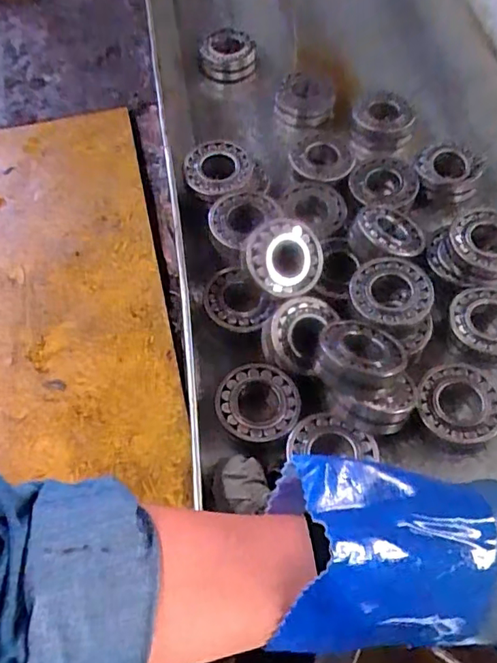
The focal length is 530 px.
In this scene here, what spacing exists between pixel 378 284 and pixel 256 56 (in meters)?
0.603

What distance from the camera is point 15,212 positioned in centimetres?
120.0

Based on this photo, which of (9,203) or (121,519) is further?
(9,203)

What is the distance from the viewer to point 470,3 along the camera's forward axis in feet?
3.164

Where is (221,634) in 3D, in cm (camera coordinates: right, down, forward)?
(-1.4, 15.6, 27.1)

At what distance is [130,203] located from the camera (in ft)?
4.077

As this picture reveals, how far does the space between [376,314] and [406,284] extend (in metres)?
0.063

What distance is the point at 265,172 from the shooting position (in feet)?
3.110

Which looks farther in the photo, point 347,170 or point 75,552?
point 347,170

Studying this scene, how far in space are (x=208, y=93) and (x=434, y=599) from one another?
4.456 feet

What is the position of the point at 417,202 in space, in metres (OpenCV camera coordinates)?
(0.281, -0.214, 0.877)

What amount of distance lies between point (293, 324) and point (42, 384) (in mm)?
481

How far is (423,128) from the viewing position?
94.6 cm

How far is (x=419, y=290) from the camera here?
0.751 metres

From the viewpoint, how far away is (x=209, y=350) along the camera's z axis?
0.796 meters

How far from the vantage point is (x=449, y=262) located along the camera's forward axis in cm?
79.8

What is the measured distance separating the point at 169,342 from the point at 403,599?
740 mm

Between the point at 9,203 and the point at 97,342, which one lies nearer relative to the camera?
the point at 97,342

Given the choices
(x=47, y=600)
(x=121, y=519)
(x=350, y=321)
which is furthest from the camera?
(x=350, y=321)

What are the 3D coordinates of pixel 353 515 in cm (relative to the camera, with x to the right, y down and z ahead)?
(5.3, 9.3, 26.6)

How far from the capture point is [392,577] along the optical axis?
260 millimetres

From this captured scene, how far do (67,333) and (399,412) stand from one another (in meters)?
0.630

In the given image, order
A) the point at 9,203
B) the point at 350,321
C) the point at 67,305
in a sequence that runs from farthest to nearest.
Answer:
the point at 9,203 > the point at 67,305 > the point at 350,321
